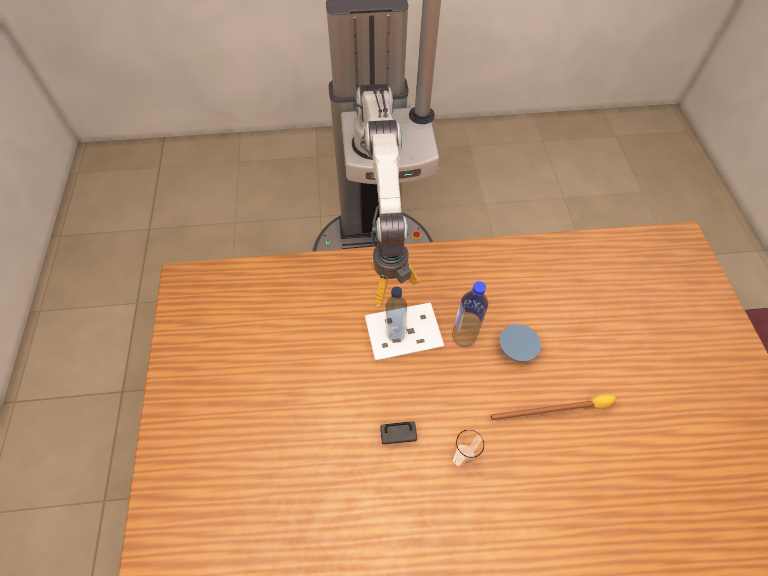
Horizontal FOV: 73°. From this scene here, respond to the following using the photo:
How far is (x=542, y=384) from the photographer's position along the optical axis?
1553 mm

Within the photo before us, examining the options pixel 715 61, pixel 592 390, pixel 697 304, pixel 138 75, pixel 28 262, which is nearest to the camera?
pixel 592 390

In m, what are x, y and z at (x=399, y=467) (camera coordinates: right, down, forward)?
(0.042, 0.489, 1.423)

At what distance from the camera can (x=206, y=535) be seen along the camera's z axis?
1331 millimetres

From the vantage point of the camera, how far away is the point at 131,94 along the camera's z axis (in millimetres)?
2849

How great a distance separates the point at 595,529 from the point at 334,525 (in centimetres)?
67.3

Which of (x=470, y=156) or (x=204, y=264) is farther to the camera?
(x=470, y=156)

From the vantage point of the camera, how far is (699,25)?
112.51 inches

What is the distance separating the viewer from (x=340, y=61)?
165.9 centimetres

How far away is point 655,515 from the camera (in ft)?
4.479

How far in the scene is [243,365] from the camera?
1.576 metres

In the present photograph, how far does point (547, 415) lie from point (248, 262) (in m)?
1.071

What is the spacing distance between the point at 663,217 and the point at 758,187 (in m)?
0.481

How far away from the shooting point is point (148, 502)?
4.497 feet

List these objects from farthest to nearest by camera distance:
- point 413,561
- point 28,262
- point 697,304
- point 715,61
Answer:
1. point 715,61
2. point 28,262
3. point 697,304
4. point 413,561

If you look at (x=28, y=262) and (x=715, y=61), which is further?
(x=715, y=61)

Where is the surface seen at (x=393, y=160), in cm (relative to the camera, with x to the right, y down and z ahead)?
(2.2, -29.8, 121.9)

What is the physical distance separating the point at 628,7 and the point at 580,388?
222.9 cm

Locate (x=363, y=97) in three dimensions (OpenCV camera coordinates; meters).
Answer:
(-0.058, -0.537, 1.470)

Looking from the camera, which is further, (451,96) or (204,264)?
(451,96)

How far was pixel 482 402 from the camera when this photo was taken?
152.2 centimetres

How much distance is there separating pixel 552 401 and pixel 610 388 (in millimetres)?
184

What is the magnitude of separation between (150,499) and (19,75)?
231.8 cm
